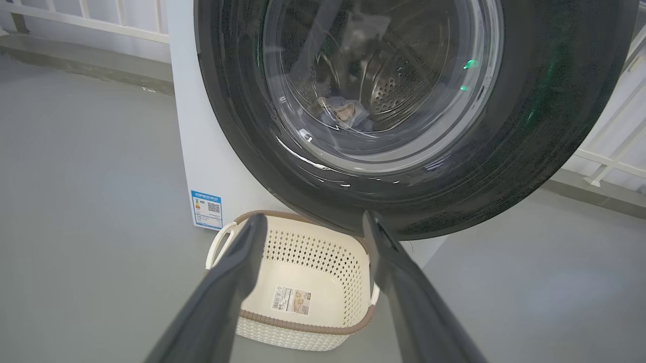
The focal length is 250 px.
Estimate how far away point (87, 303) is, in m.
0.413
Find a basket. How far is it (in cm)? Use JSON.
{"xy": [315, 262], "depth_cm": 56.7}
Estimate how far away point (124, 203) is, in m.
0.599
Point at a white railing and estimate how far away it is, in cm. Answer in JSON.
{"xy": [84, 20], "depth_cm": 89.3}
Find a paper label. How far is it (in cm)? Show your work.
Location: (292, 299)
Opposite edges: (274, 297), (309, 303)
Apparent size = sqrt((309 - 274)^2 + (303 - 297)^2) = 36 px
Real size: about 7.3 cm
Depth = focal length * real size / apparent size = 250 * 7.3 / 36 = 50.7 cm
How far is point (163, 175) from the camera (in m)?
0.688
